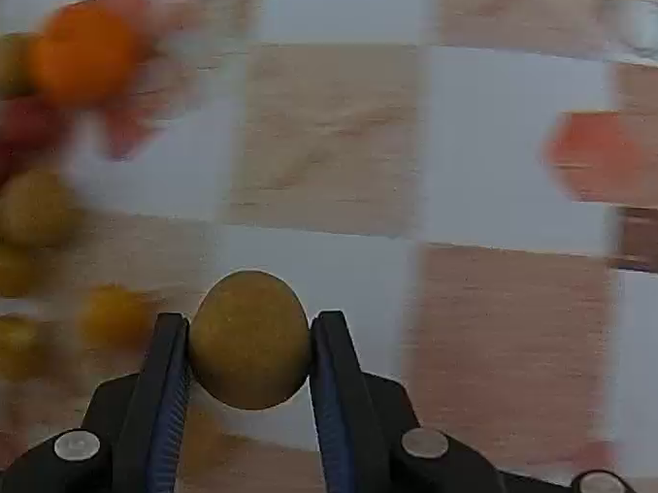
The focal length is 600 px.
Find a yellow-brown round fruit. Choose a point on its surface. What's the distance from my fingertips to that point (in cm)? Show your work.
Where the fingertips would meet: pixel (251, 346), depth ≈ 12.9 cm
Yellow-brown round fruit: pixel (247, 327), depth ≈ 10.3 cm
Forward = object depth - fingertip depth = 10.3 - 12.9 = -2.6 cm
Right of the fingertips ≈ -0.1 cm
Down from the fingertips ≈ -1.1 cm
Distance = √(forward² + right² + down²) = √((-2.6)² + (-0.1)² + (-1.1)²) = 2.8 cm
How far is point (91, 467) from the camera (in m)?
0.069
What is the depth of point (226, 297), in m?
0.108
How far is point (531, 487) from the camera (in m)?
0.067
